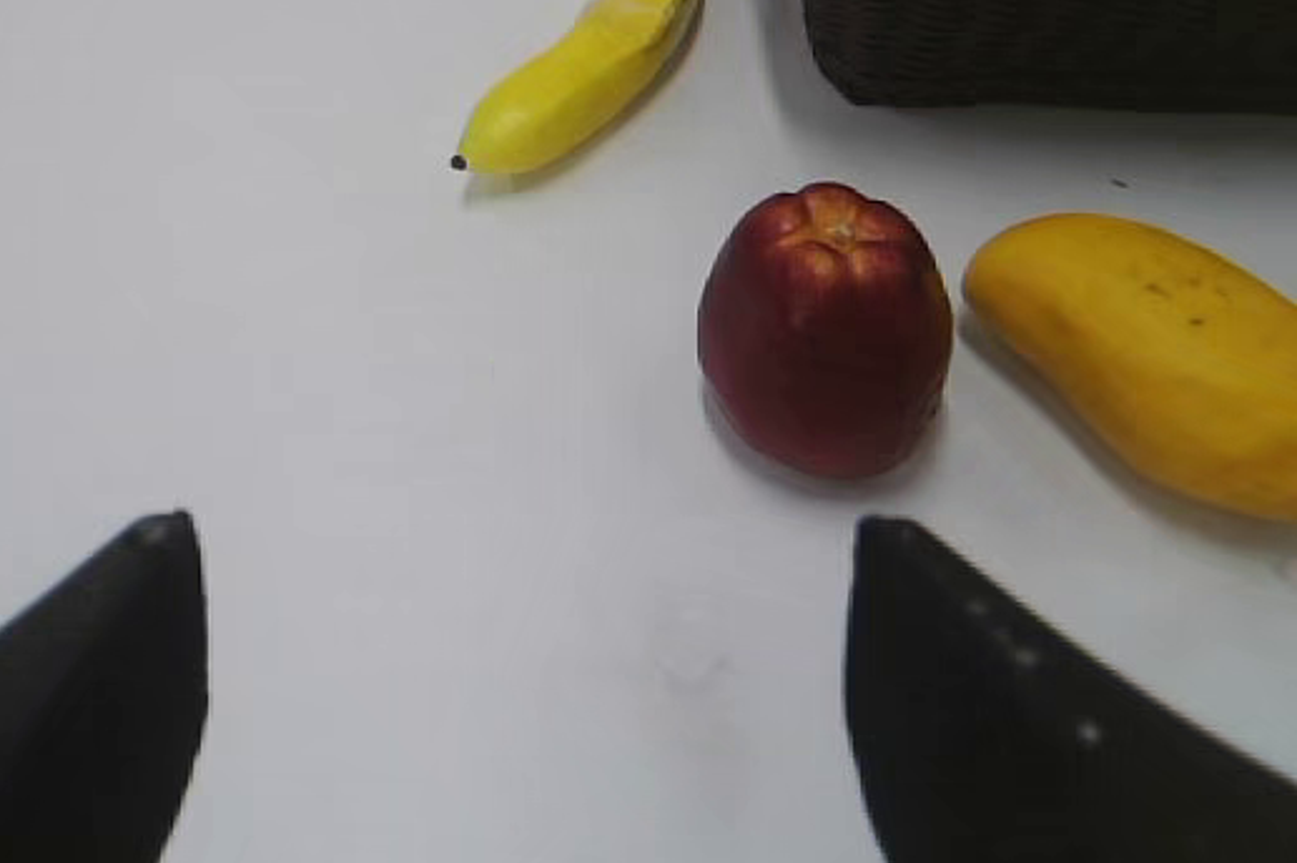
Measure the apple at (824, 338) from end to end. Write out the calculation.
True size ≈ 7.8 cm
Edges: (773, 459), (884, 201)
Apparent size = √((884 − 773)² + (459 − 201)²) = 281 px
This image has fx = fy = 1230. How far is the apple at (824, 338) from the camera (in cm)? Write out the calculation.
Depth = focal length × true size / apparent size = 1230 × 7.8 / 281 = 34.1 cm
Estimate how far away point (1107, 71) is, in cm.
42.6
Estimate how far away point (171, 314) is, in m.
0.415
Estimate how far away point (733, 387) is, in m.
0.346
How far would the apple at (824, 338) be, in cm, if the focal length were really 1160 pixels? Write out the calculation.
Depth = focal length × true size / apparent size = 1160 × 7.8 / 281 = 32.2 cm
